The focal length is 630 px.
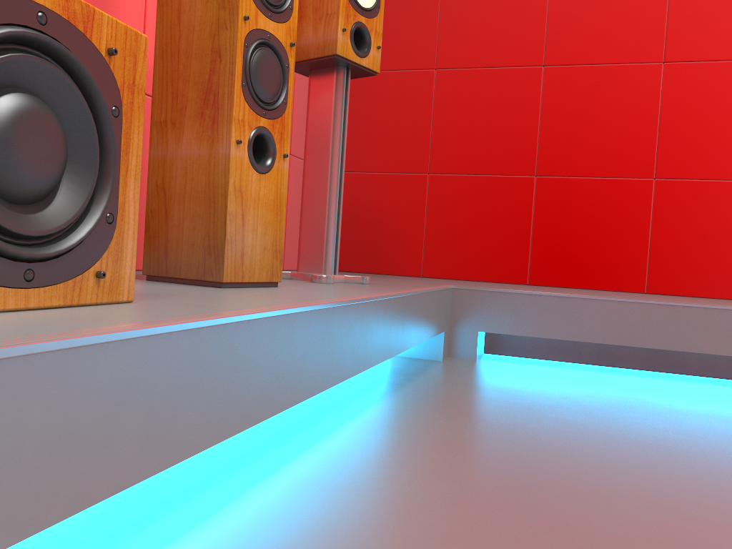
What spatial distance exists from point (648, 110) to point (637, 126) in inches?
3.2

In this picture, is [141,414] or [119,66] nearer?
[141,414]

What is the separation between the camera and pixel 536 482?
982 millimetres

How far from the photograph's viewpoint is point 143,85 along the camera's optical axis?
0.85 meters

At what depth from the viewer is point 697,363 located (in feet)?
7.09

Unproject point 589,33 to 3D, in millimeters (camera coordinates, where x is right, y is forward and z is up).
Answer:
(995, 2823, 1074)

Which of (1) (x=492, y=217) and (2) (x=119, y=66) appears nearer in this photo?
(2) (x=119, y=66)

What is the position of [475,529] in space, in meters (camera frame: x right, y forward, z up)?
(0.14, 0.80, -0.32)

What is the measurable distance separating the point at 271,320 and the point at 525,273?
2.22 meters

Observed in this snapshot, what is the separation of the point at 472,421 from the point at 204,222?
2.29 feet

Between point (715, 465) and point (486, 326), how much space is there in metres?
1.07

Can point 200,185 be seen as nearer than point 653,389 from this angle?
Yes

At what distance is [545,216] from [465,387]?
1.43 metres

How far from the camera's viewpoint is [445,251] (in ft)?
9.93

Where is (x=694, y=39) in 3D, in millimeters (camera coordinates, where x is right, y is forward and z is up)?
(1396, 2695, 998)

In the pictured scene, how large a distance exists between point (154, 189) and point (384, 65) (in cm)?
201

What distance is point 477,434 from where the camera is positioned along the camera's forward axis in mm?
1236

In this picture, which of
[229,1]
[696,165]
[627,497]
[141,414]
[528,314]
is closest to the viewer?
[141,414]

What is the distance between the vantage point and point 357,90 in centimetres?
315

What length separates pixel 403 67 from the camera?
3.08m

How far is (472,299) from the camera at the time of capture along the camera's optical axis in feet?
7.19

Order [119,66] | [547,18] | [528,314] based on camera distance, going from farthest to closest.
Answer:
[547,18]
[528,314]
[119,66]

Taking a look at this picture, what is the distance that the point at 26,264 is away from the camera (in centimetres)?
69
